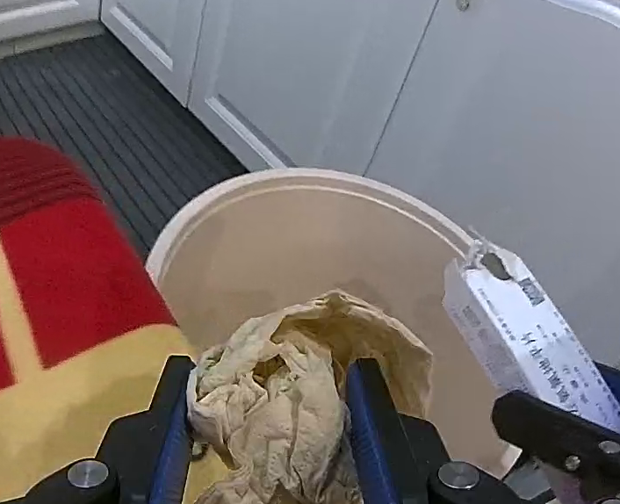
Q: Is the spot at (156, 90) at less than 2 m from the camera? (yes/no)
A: Yes.
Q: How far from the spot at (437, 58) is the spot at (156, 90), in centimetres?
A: My estimate is 75.8 cm.
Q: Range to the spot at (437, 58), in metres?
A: Estimated at 0.606 m.
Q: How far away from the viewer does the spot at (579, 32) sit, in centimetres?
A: About 46.6 cm.
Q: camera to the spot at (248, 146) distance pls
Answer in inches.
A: 37.5 in or so.
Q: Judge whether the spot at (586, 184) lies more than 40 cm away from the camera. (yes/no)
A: Yes.
